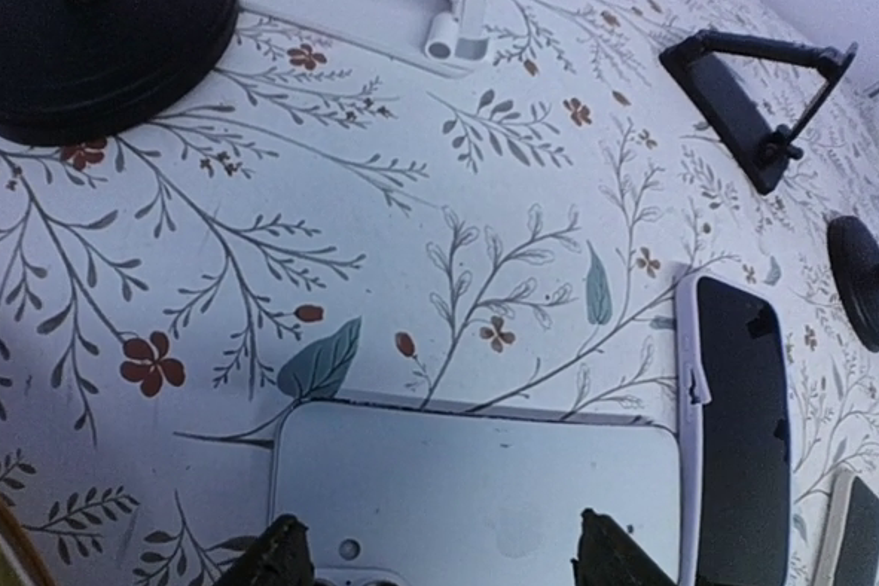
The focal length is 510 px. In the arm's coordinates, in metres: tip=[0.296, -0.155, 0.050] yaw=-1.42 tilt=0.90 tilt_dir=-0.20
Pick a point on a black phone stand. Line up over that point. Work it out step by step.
Black phone stand: pixel (763, 150)
Where the gripper would land: (381, 522)
Error right in the image ≈ 0.241 m
Error up in the image ≈ 0.197 m
Image right, in the arm's axes = (cos(yaw), sin(yaw)) = (cos(-1.42), sin(-1.42)) = (0.150, -0.989)
Image up, in the arm's axes = (-sin(yaw), cos(yaw)) = (0.989, 0.150)
Move = error right · image right + error up · image up = 0.241 · (0.150, -0.989) + 0.197 · (0.989, 0.150) = (0.231, -0.209) m
Target = tip + move = (0.296, -0.155) + (0.231, -0.209) = (0.527, -0.364) m
Distance to move = √(0.231² + (-0.209)²) = 0.312 m
Lined up to begin with (within 0.02 m)? 0.312 ≥ 0.02, so no
